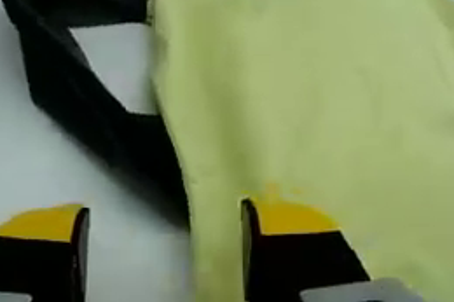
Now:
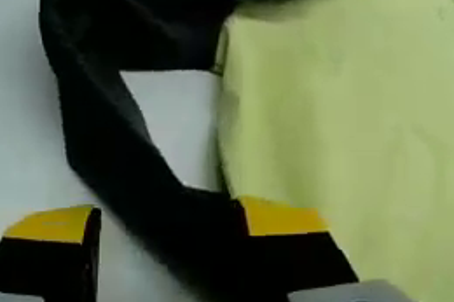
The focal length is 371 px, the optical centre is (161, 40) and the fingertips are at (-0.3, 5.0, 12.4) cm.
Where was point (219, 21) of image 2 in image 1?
out of view
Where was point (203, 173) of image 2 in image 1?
[142, 102]
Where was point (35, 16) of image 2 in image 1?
out of view
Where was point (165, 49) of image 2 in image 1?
[103, 8]
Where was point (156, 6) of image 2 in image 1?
out of view
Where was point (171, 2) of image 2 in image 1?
out of view
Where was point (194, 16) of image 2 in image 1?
out of view
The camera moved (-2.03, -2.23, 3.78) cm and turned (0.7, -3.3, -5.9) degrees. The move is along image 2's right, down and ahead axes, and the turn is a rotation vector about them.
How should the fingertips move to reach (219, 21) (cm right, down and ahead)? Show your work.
In image 1: out of view, so can't triangulate
Depth ≈ 18.7 cm
Right of the camera = (x − centre x) × depth / focal length = (219 − 161) × 18.7 / 371 = 2.9 cm
Down from the camera = (y − centre y) × depth / focal length = (21 − 40) × 18.7 / 371 = -1.0 cm
Offset = (right, down, depth) − fingertips = (2.9, -1.0, 18.7) − (-0.3, 5.0, 12.4) = (3.2, -6.0, 6.3) cm
Between the fingers? no
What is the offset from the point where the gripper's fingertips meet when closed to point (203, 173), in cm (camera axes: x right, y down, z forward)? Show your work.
In image 1: (142, 102)
Lens distortion: too large to triangulate
Depth ≈ 15.1 cm
Right of the camera ≈ 1.8 cm
Down from the camera ≈ 5.7 cm
Offset = (right, down, depth) − fingertips = (1.8, 5.7, 15.1) − (-0.3, 5.0, 12.4) = (2.1, 0.7, 2.7) cm
Between the fingers? no
